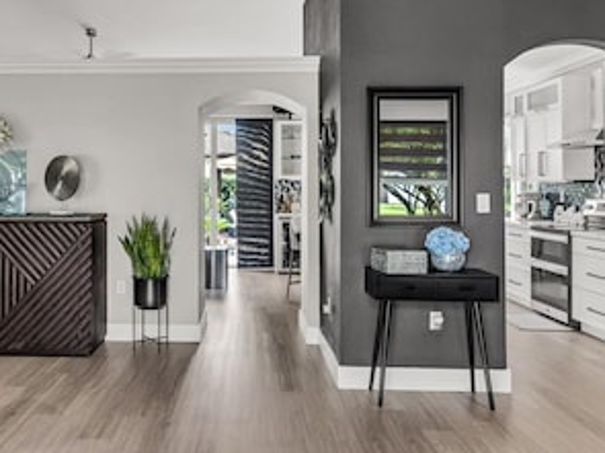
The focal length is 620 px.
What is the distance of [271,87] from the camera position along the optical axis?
5.21 metres

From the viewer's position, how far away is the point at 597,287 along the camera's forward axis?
5641 millimetres

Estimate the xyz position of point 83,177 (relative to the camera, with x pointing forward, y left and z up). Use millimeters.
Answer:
(5116, 1903, 426)

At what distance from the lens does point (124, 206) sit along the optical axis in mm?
5180

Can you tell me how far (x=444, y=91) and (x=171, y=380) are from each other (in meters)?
2.57

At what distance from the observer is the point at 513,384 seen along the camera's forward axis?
4.33 metres

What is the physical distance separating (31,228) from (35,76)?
138 centimetres

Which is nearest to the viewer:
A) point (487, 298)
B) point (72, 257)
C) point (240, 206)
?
point (487, 298)

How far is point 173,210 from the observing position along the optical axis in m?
5.22

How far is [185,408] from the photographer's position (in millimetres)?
3544

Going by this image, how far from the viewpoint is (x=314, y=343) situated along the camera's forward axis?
5.28 meters

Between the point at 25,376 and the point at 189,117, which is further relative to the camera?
the point at 189,117

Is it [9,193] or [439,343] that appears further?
[9,193]

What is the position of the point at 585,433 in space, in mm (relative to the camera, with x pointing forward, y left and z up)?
(3500, -1418, -1058)

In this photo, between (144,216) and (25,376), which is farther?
(144,216)

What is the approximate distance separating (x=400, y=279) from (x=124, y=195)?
2.60 m

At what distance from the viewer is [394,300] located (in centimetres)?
385

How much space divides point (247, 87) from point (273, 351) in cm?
220

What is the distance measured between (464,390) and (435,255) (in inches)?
35.1

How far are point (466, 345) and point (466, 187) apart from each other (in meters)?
0.99

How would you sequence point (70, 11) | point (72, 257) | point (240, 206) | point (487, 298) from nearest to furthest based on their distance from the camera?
1. point (487, 298)
2. point (72, 257)
3. point (70, 11)
4. point (240, 206)

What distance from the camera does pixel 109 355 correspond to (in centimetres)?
470

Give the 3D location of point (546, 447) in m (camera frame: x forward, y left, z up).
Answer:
(3.26, -1.15, -1.07)
